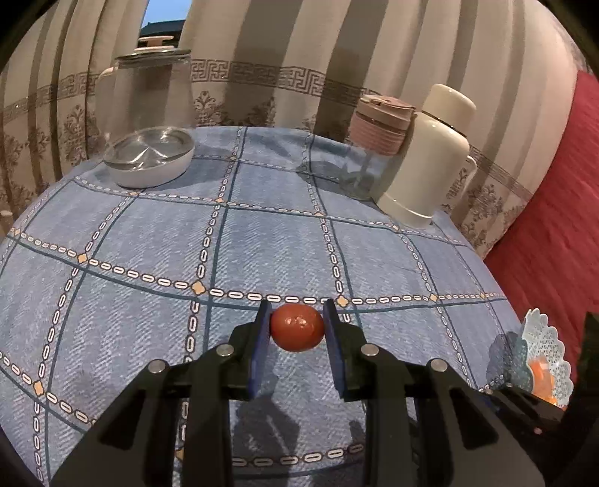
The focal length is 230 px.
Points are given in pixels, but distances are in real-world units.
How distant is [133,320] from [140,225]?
0.364ft

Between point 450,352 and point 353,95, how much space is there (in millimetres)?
500

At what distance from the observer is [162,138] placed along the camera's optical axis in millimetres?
286

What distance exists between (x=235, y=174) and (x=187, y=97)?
213 mm

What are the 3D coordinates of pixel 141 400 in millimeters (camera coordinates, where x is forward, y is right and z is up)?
(50, -51, -50)

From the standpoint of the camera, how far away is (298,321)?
4.30 inches

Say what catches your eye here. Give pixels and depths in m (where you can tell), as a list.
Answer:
- blue checked tablecloth [262,232]: 0.242 m
- white thermos [431,157]: 0.285 m
- pink-lidded glass jar [378,131]
- small red fruit [298,328]: 0.108 m
- light blue lacy basket [543,341]
- red cloth [554,225]

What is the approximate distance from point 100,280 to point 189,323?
0.095 m

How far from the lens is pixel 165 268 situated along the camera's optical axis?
0.177 m

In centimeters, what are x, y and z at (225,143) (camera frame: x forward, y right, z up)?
(37.0, -12.7, 18.5)

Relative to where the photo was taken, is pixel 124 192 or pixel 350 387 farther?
pixel 124 192

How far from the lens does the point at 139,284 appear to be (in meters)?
0.158

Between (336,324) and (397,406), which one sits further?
(336,324)

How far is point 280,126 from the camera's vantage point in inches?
15.55

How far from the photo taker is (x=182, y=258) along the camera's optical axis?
0.623ft

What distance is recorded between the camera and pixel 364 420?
127 millimetres

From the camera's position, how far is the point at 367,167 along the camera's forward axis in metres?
0.364

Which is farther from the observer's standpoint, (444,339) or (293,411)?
(444,339)
